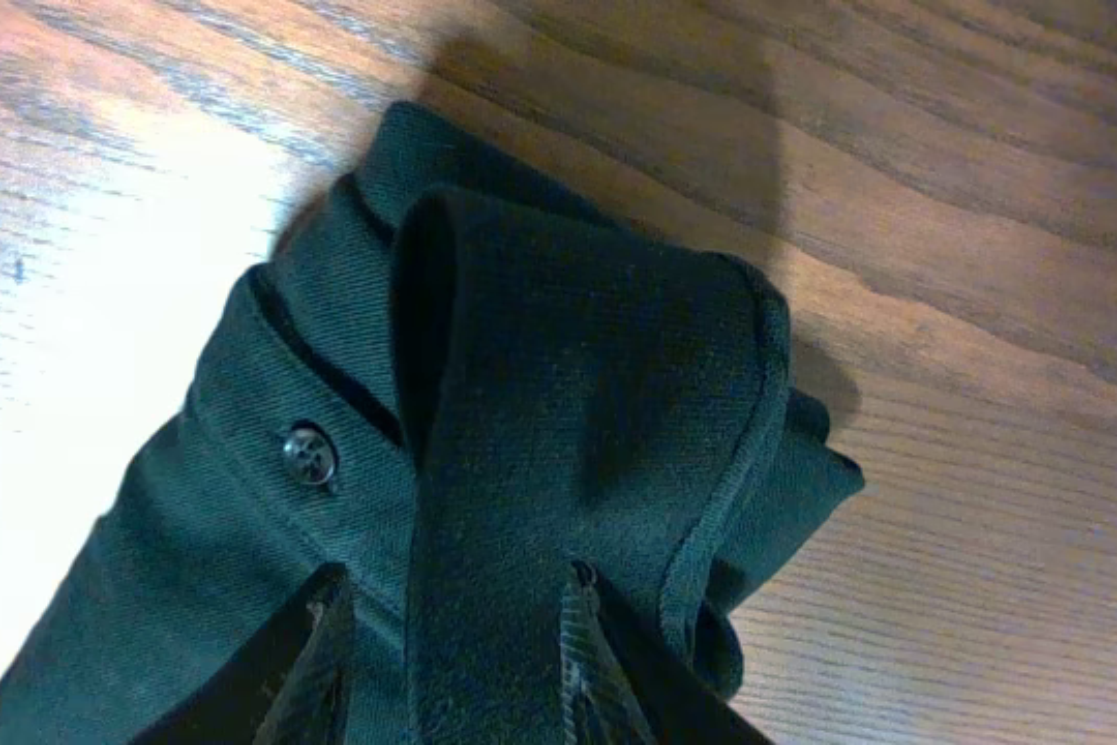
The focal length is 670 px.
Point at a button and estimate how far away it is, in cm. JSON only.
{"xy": [307, 452], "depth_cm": 12.8}
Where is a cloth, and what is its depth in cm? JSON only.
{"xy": [528, 359], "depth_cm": 9.9}
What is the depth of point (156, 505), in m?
0.146
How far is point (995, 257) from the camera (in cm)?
17.7
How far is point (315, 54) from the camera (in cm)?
15.0
